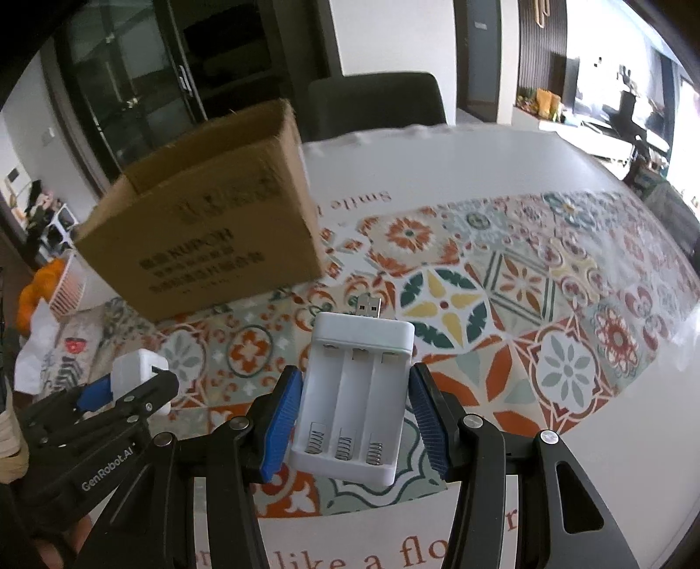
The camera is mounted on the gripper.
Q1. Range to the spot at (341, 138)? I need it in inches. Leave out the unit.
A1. 19

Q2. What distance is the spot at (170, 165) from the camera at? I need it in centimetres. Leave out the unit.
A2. 24

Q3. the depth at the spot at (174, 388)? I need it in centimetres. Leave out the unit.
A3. 14

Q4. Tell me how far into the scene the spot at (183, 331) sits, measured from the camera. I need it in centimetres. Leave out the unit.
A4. 26

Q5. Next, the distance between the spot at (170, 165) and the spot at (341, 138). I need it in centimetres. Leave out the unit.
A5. 35

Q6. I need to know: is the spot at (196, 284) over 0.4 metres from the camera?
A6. Nope.

